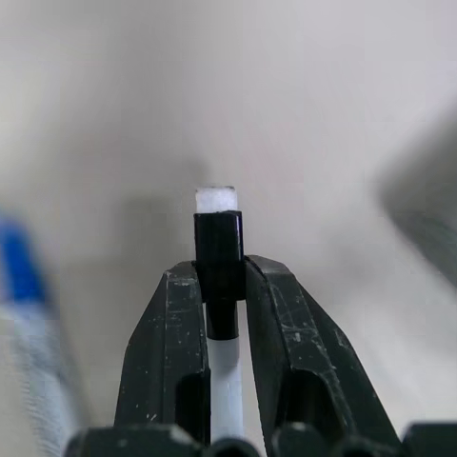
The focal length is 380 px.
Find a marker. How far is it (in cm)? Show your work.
Position in the image: (39, 354)
Edges: (7, 340), (58, 326)
Span in pixels = sqrt((58 - 7)**2 + (340 - 326)**2) = 53 px
Physical span ~ 1.7 cm
Depth = focal length * physical span / span in pixels = 380 * 1.7 / 53 = 12.2 cm
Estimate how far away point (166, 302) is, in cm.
7.8
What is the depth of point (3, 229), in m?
0.121
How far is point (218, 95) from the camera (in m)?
0.124
